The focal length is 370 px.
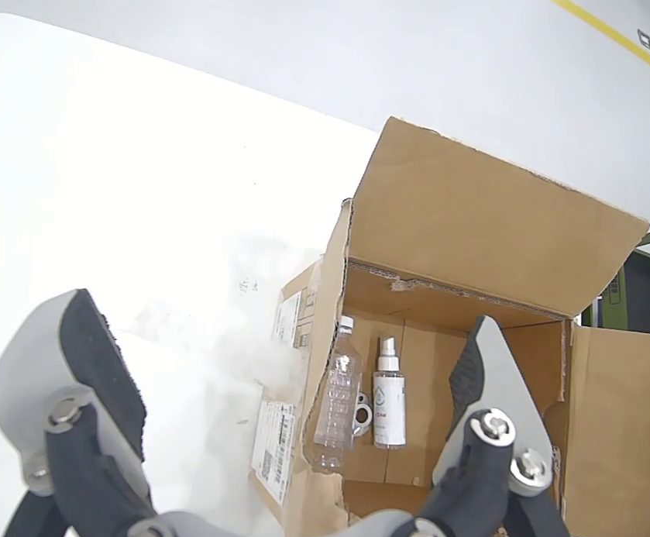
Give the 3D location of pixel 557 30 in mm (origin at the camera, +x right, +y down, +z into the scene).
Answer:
(1168, -1196, 1976)

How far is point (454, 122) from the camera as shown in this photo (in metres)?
1.54

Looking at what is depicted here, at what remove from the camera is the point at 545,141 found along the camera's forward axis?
1731 millimetres

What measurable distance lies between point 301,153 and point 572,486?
0.52 metres

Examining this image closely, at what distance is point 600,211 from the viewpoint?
0.36 meters

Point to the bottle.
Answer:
(338, 404)

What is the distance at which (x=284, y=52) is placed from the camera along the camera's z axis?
131.6 cm

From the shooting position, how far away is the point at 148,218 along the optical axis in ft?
1.43

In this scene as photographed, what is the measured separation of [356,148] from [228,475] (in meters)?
0.48

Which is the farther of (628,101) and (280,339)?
(628,101)

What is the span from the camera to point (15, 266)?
14.51 inches

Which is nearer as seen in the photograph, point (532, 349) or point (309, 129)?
point (532, 349)

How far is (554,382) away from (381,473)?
232 mm

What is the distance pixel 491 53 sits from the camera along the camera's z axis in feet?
5.67

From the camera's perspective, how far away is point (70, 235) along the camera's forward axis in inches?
15.70

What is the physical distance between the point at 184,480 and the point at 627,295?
1172mm

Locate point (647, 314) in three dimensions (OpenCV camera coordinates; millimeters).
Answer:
(894, 128, 1054)

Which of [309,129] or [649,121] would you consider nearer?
[309,129]
